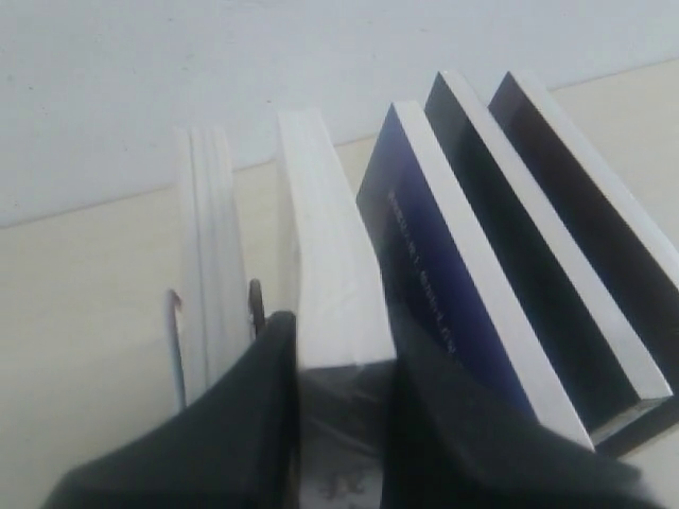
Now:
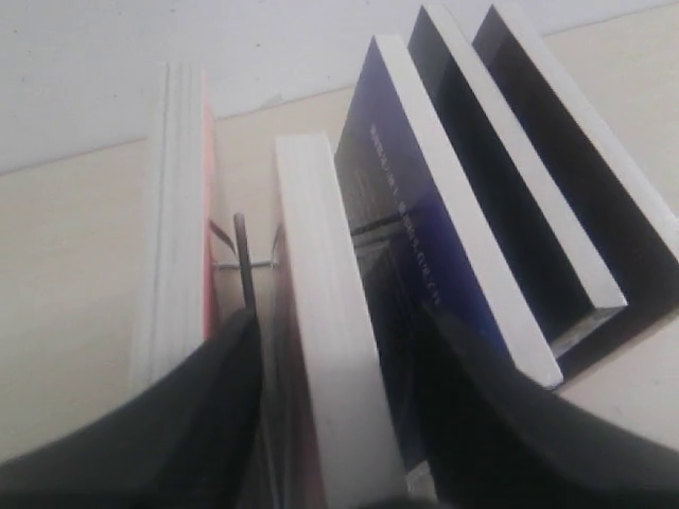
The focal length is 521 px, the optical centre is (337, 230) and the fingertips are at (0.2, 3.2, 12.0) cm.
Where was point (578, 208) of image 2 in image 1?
[608, 277]
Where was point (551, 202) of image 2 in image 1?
[576, 267]
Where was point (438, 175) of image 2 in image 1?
[459, 238]
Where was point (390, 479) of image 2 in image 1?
out of view
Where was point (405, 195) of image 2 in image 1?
[426, 262]
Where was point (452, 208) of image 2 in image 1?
[474, 271]
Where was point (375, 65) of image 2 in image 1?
[393, 131]
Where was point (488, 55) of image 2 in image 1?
[504, 118]
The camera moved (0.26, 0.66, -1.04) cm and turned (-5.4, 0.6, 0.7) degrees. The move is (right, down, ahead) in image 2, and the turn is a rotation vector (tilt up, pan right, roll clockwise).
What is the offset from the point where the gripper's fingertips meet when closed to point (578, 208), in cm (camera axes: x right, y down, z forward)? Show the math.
In image 1: (608, 277)
Lens distortion: small
Corrected for the turn = (608, 277) rotated by (5.4, -0.6, -0.7) degrees = (600, 224)
Disparity in x = 600 - 578 = 22 px
Pixels from centre = 600 - 337 = 263 px
Depth = (focal length * move right - pixels from centre * move ahead) / disparity = (521 * 0.26 - 263 * (-1.04)) / 22 = (135.46 - (-273.52)) / 22 = 408.98 / 22 = 18.6 cm
Right of the camera = (x - centre x) * depth / focal length = (578 - 337) * 18.6 / 521 = 8.6 cm
Down from the camera = (y - centre y) * depth / focal length = (208 - 230) * 18.6 / 521 = -0.8 cm
From the fingertips = (right, down, depth) - fingertips = (8.6, -0.8, 18.6) - (0.2, 3.2, 12.0) = (8.4, -4.0, 6.6) cm
Would the fingertips close on that exact spot? no
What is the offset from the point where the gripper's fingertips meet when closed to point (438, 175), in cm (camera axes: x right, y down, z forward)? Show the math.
In image 1: (459, 238)
Lens distortion: small
Corrected for the turn = (459, 238) rotated by (5.4, -0.6, -0.7) degrees = (453, 187)
Disparity in x = 453 - 438 = 15 px
Pixels from centre = 453 - 337 = 116 px
Depth = (focal length * move right - pixels from centre * move ahead) / disparity = (521 * 0.26 - 116 * (-1.04)) / 15 = (135.46 - (-120.64)) / 15 = 256.1 / 15 = 17.1 cm
Right of the camera = (x - centre x) * depth / focal length = (438 - 337) * 17.1 / 521 = 3.3 cm
Down from the camera = (y - centre y) * depth / focal length = (175 - 230) * 17.1 / 521 = -1.8 cm
From the fingertips = (right, down, depth) - fingertips = (3.3, -1.8, 17.1) - (0.2, 3.2, 12.0) = (3.1, -5.0, 5.1) cm
Would the fingertips close on that exact spot? no
